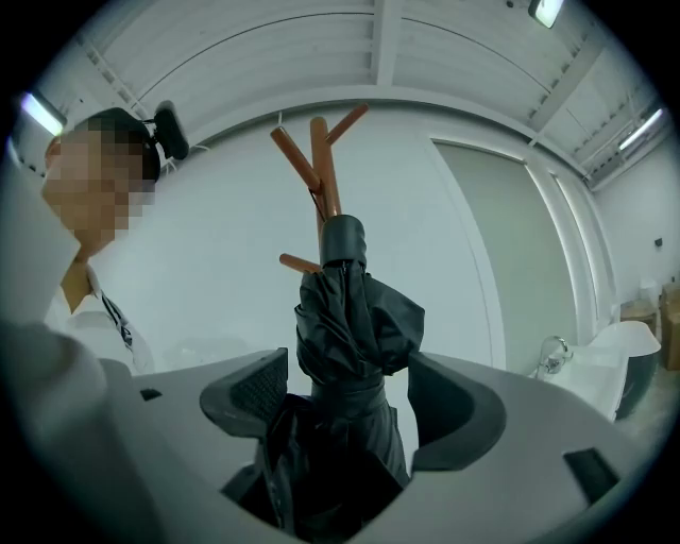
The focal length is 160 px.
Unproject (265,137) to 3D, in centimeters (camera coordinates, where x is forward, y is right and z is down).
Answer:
(83.5, -51.9, -91.5)

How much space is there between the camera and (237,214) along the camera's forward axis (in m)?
0.696

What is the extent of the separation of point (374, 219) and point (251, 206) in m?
0.598

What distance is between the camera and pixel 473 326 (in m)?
0.543

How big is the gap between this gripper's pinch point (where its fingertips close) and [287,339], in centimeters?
53.7

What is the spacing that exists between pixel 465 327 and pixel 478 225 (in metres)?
0.684

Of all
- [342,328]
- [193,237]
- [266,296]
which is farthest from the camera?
[193,237]

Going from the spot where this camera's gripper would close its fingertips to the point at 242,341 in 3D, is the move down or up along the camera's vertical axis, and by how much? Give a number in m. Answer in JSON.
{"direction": "down", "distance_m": 0.229}

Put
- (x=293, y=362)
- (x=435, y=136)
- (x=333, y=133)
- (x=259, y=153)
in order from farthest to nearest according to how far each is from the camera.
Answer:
(x=435, y=136) → (x=259, y=153) → (x=293, y=362) → (x=333, y=133)

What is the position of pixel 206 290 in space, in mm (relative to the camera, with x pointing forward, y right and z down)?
(617, -631, 85)

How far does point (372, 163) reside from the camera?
732mm

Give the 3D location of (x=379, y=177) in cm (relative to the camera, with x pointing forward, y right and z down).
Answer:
(70.8, 18.6, -46.3)

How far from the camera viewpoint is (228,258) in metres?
0.645

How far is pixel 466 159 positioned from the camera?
952 mm

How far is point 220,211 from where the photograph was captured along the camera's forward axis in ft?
2.323

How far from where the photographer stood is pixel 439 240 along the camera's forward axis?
2.059 ft

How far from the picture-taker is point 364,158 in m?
0.741

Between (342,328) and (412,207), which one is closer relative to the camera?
(342,328)

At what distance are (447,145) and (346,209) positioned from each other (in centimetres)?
121.1

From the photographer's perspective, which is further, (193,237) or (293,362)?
(193,237)

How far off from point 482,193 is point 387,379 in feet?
4.424

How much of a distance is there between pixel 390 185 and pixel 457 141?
1.032 m

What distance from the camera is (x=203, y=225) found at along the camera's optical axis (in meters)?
0.698

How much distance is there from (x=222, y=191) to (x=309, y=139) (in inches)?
23.72

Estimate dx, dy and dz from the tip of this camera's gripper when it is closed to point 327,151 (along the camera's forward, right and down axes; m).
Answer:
(0.049, -0.009, -0.190)

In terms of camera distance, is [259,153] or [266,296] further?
[259,153]

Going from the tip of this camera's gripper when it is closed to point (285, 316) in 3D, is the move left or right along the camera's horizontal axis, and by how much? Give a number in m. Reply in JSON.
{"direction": "left", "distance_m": 0.209}
